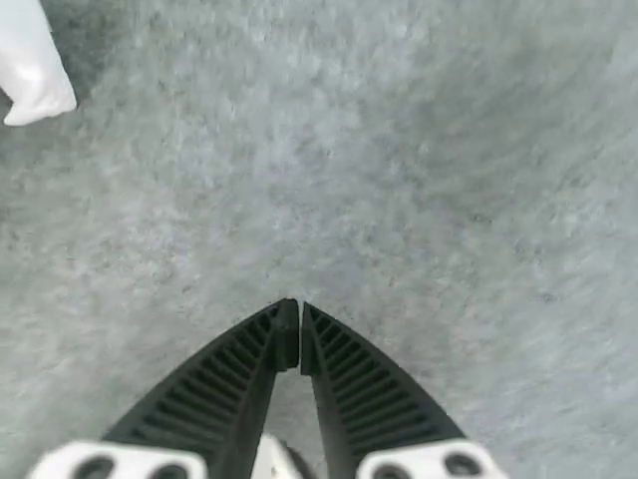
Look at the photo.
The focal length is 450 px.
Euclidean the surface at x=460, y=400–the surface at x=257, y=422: 18.4 centimeters.
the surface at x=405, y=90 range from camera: 22.0 centimeters.
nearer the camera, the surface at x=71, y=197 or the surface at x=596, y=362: The surface at x=71, y=197.
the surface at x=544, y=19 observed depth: 21.8 centimeters.
